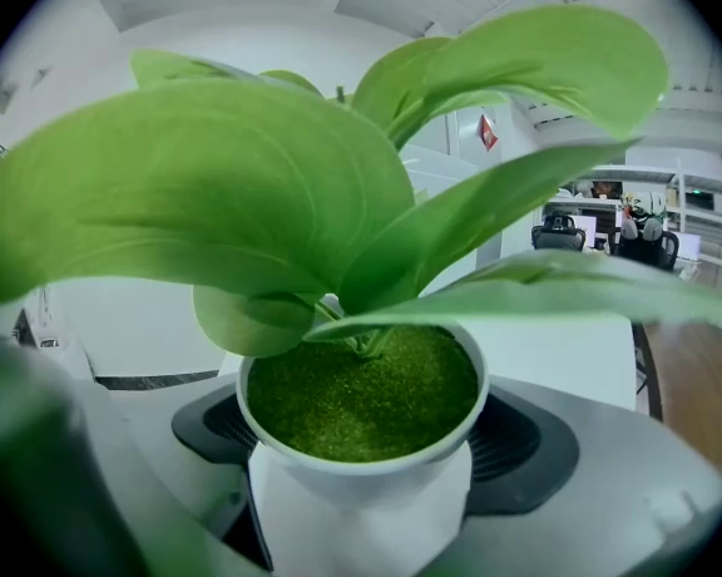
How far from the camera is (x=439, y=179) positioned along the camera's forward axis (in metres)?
0.26

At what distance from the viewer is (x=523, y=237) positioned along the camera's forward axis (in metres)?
1.87

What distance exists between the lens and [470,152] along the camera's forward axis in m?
0.61

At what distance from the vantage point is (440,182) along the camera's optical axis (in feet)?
0.87

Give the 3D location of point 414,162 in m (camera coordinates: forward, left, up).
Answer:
(0.243, -0.078, 0.186)

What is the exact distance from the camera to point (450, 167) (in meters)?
0.27

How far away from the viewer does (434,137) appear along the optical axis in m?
0.64

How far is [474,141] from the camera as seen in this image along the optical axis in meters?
0.61

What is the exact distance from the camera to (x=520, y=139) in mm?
1615

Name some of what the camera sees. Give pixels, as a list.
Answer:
- white pot [362, 496]
